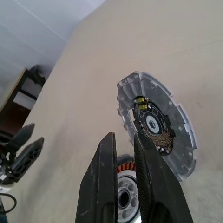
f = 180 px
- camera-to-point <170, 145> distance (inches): 4.9
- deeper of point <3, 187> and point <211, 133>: point <3, 187>
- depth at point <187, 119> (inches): 4.2
